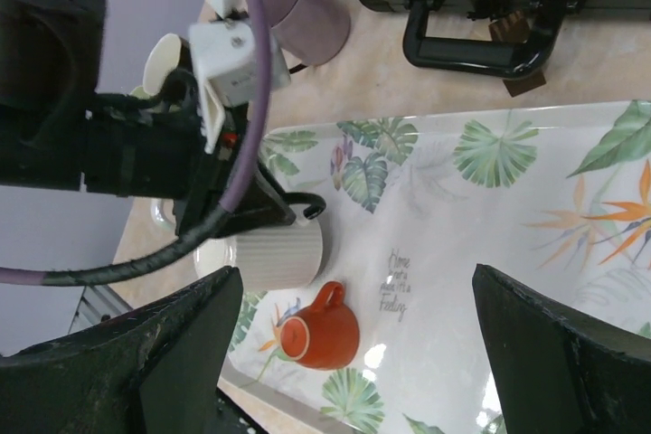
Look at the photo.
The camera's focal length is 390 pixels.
If you rotated this photo by 180 degrees, would the orange mug seen at (320, 330) be the lower of the two, compared with the white mug seen at (275, 253)?
[1] yes
[2] no
2
Laying a cloth over one half of the frame, right or left, which half leaves the part of the tray seen at (551, 193) covered?
[1] right
[2] left
1
If the photo were rotated 90 degrees clockwise, which would be further right: the white mug seen at (275, 253) or the orange mug seen at (320, 330)?
[1] the white mug
[2] the orange mug
1
